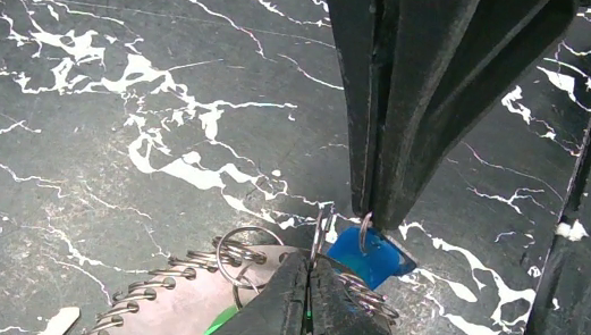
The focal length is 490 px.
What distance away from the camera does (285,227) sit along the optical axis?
9.46 inches

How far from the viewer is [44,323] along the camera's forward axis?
0.677 feet

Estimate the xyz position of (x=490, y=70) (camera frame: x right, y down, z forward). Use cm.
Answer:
(5.6, -2.7, 13.9)

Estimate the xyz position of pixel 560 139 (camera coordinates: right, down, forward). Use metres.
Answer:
(0.159, -0.017, 0.288)

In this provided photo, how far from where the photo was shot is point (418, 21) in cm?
10.1

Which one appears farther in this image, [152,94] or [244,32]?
[244,32]

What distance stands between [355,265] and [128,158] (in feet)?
0.465

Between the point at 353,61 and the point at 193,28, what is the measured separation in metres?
0.197

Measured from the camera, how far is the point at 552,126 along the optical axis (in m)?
0.292

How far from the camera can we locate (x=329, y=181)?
0.256 metres

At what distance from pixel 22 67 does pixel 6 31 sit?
27mm

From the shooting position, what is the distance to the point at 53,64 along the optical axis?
0.270 meters

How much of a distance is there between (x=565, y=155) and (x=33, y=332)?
11.46 inches

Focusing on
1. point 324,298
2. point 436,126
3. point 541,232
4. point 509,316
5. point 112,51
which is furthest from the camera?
point 112,51

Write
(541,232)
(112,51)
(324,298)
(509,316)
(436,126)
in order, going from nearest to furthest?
(324,298) → (436,126) → (509,316) → (541,232) → (112,51)

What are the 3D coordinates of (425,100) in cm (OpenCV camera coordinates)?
(3.0, -1.5, 11.2)

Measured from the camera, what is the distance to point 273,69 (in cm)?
28.6

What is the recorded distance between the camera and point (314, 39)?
30.1 centimetres

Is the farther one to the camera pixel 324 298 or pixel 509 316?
pixel 509 316

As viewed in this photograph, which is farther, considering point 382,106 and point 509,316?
point 509,316

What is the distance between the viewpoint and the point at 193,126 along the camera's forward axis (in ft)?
0.858

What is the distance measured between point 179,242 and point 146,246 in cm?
1.5
